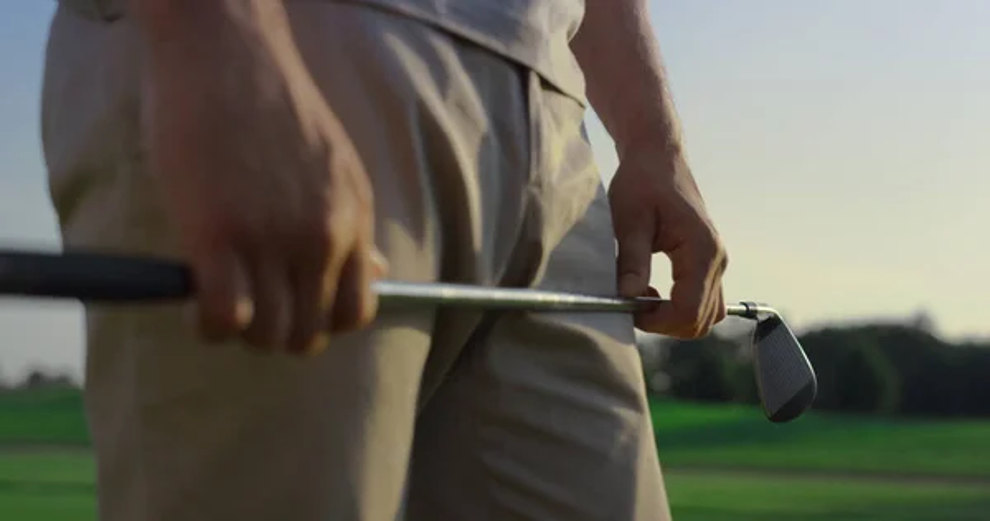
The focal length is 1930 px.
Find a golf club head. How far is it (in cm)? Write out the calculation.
Pixel: (781, 371)
Edge pixels: (768, 317), (792, 419)
Size in pixels = √((792 - 768)² + (419 - 317)²) = 105 px
Physical size ≈ 8.0 cm
Depth = focal length · physical size / size in pixels = 1930 · 8.0 / 105 = 147.0 cm
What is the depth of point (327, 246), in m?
0.93
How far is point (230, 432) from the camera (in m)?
1.02
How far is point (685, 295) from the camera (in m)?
1.29
